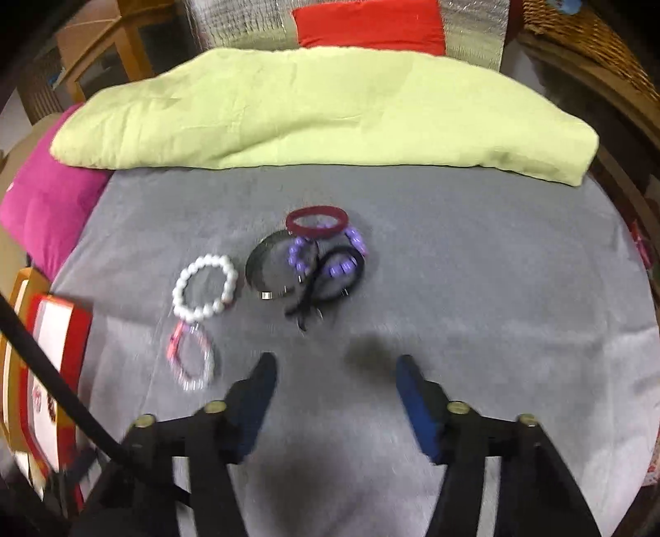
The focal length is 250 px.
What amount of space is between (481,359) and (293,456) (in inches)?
5.48

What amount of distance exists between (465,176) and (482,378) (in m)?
0.21

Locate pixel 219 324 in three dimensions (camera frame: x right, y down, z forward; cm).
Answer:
(-8.7, 2.6, 17.9)

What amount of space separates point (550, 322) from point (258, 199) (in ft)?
0.97

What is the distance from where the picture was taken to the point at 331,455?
131 millimetres

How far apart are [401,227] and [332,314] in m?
0.10

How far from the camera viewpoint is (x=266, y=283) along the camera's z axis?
191 millimetres

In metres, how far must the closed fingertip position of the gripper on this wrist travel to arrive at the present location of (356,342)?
0.04

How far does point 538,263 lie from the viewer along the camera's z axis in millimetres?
178

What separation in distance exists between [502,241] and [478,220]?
0.03 m

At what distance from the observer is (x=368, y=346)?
0.16m

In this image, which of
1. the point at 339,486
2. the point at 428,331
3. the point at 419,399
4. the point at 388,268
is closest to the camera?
the point at 419,399

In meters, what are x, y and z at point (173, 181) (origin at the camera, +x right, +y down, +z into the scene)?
(-0.222, -0.151, 0.276)

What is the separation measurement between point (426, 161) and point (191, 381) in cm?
30.4

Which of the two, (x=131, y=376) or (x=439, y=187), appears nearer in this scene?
(x=131, y=376)

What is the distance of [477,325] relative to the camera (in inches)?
6.29

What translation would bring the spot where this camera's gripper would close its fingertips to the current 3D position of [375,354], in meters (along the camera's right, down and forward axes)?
(0.026, 0.005, 0.030)

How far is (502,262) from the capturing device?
18.1 cm

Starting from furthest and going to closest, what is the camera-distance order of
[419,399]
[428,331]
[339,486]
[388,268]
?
[388,268]
[428,331]
[339,486]
[419,399]

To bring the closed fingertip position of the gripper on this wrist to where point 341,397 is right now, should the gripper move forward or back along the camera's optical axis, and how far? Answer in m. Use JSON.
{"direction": "forward", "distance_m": 0.019}

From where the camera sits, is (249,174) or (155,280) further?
(249,174)

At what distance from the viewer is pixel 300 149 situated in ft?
0.82

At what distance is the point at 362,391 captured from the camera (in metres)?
0.15

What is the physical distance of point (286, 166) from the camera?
0.859ft

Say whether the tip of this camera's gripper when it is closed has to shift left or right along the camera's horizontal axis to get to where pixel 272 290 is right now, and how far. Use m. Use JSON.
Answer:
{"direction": "left", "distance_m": 0.047}

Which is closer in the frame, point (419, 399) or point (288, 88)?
point (419, 399)

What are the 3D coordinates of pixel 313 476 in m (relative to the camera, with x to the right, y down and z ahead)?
(-0.013, 0.114, 0.125)
